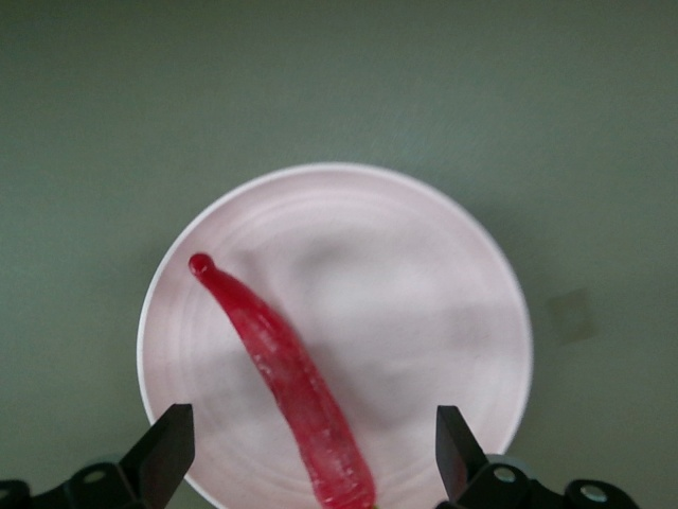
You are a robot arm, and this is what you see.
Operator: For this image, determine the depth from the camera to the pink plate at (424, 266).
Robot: 8.6 in
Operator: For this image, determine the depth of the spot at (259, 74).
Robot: 8.5 in
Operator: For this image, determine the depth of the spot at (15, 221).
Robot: 8.9 in
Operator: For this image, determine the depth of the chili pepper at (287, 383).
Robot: 8.1 in
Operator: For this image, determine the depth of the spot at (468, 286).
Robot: 8.4 in
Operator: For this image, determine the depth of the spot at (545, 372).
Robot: 9.1 in
